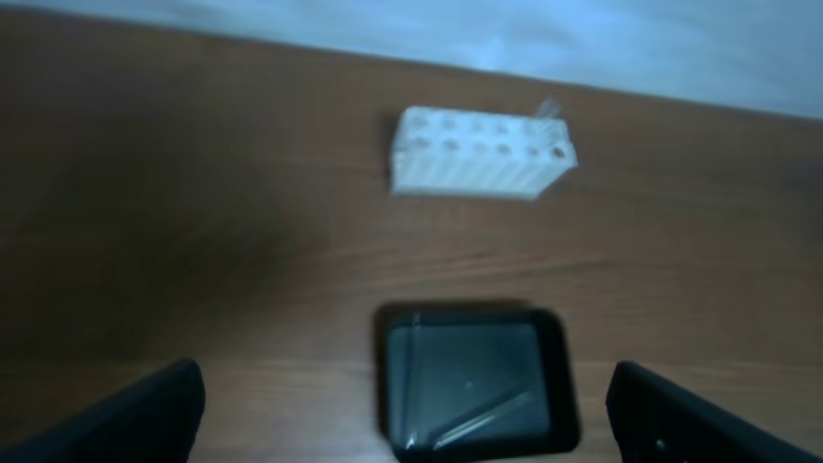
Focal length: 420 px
1. Operator check: the black tray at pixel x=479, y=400 left or right of TCP?
right
2. If the hand keeps moving straight where it points, how far until the fingertips are level with the black tray?
0.231m
